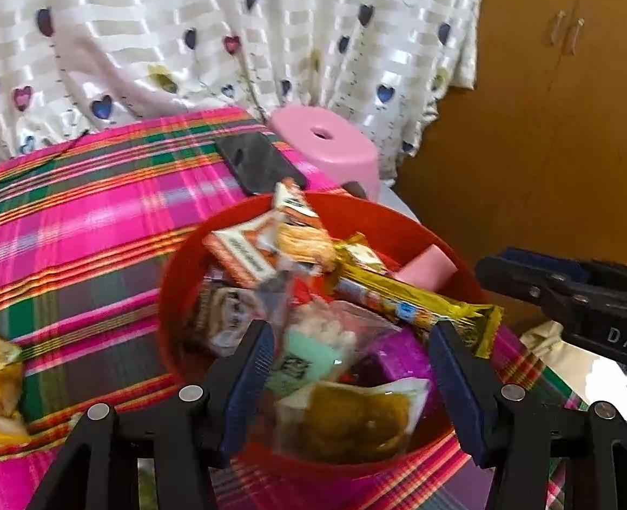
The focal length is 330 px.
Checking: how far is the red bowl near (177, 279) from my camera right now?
Its depth is about 0.206 m.

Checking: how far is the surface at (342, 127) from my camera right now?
Its depth is about 0.686 m.

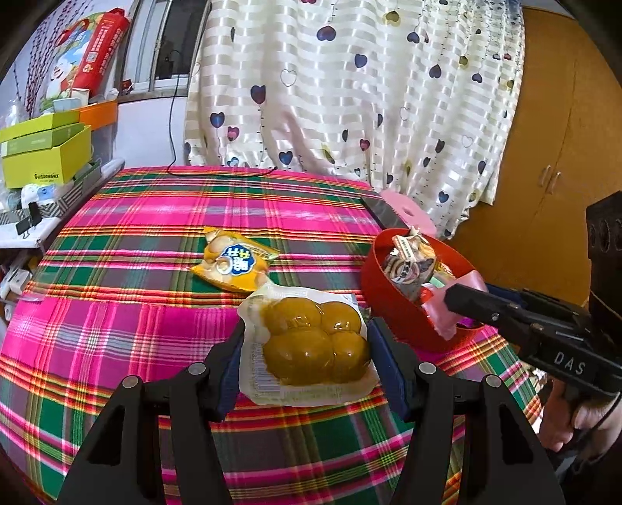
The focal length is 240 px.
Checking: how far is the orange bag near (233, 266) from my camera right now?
Its depth is about 0.245 m.

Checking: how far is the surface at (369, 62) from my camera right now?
Its depth is about 0.540 m.

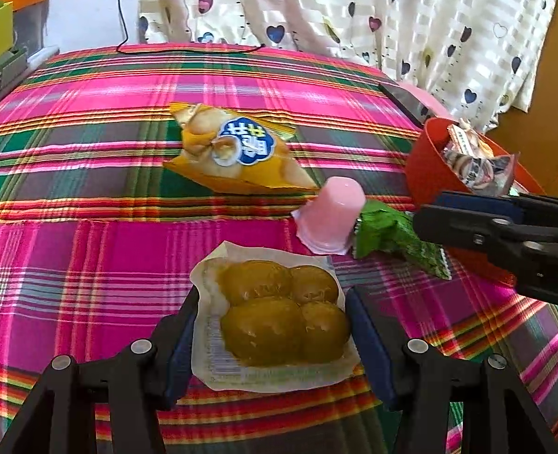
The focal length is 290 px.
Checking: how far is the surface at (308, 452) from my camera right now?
Its depth is about 0.107 m.

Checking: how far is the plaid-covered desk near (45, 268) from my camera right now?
Its depth is about 0.135 m.

